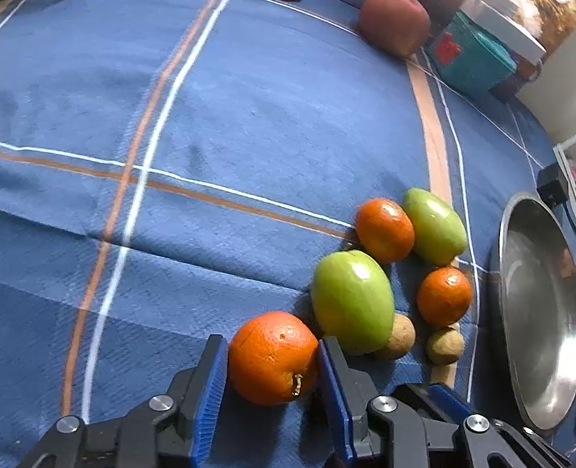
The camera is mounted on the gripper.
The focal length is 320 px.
camera range to the point at 336,382 (centimeters): 9
estimated 3D distance, the point at 95,175 to the point at 93,96 (centimeters): 6
measured distance the point at 195,97 to the point at 527,147 (centimeters): 47
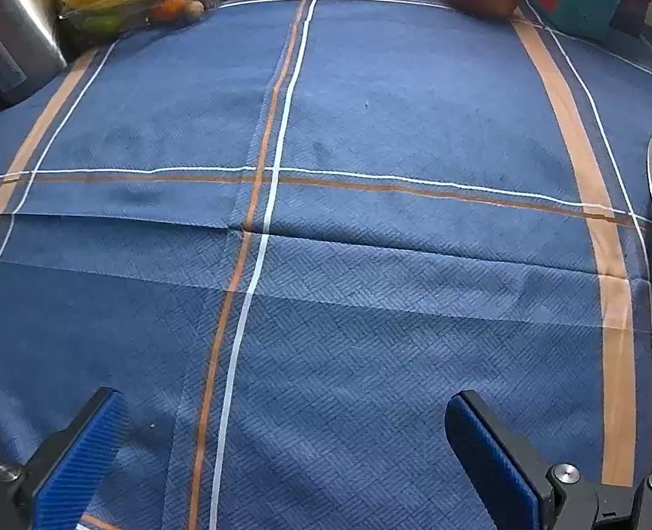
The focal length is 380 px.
camera range to the point at 598,279 (centimeters): 18
estimated 3D distance, the point at 116,99 to the point at 254,497 (centimeters): 30
measured distance the point at 245,371 to the point at 598,279 (centimeters): 20
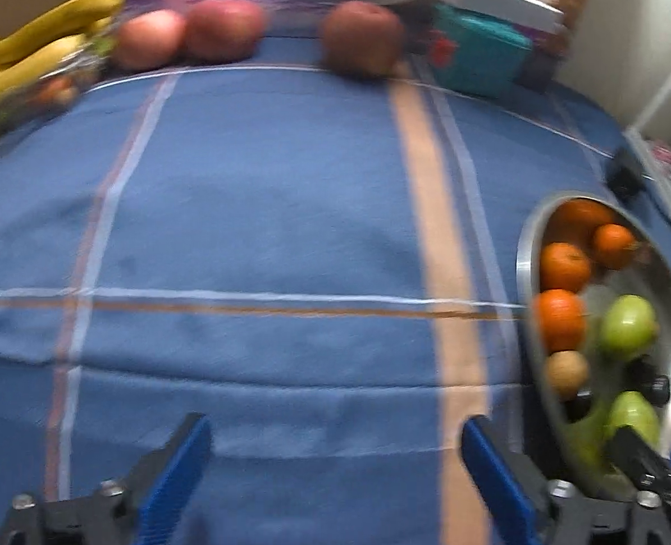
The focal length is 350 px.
camera range to the point at 307,521 (centimeters): 12
estimated 3D distance, the point at 311,257 to the point at 303,433 (centimeters): 9
measured distance the point at 307,521 to the point at 114,425 (centimeters): 10
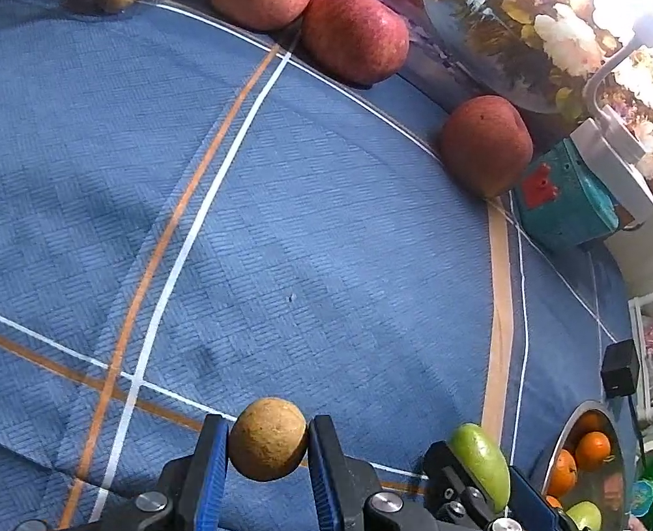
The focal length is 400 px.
camera range to the point at 480,372 (centimeters): 23
estimated 3D distance, the point at 68,200 to the point at 240,6 (centimeters): 18
measured distance the point at 336,147 to the point at 480,372 (centimeters): 16
